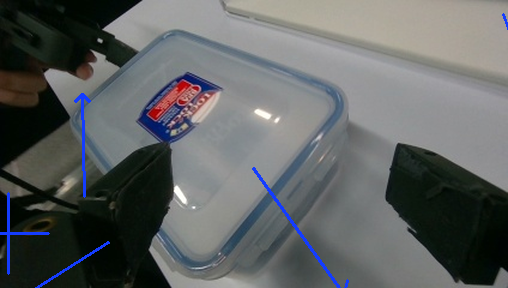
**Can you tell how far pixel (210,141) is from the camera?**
roughly 15.7 cm

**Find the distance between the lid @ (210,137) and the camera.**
roughly 15.8 cm

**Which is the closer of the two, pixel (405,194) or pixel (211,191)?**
pixel (405,194)

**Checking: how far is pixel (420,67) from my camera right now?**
roughly 20.8 cm

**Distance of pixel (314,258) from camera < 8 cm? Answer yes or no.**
no

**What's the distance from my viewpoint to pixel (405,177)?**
roughly 8.5 cm

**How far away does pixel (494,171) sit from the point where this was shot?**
roughly 15.4 cm

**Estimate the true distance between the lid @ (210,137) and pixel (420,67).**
roughly 17.8 cm

